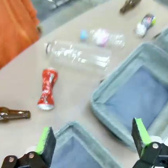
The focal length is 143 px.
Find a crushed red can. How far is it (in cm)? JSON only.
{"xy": [47, 89], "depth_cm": 42.4}
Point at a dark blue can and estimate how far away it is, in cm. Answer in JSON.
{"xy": [146, 24], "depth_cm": 53.6}
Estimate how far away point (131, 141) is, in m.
0.32
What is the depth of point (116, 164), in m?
0.33
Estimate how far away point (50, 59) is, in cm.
51.4
